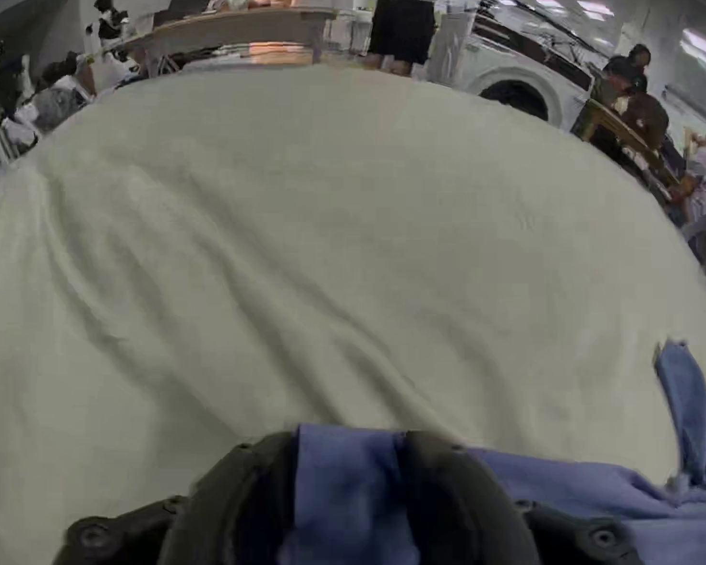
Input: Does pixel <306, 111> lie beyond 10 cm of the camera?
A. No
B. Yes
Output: B.
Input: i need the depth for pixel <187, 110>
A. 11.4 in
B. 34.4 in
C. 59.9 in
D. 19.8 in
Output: A.
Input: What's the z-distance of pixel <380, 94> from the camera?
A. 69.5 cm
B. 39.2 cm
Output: B.
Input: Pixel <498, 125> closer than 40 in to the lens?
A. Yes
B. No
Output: A.
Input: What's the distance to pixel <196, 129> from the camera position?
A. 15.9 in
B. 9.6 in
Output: B.
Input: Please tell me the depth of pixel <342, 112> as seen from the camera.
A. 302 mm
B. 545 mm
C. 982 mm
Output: A.
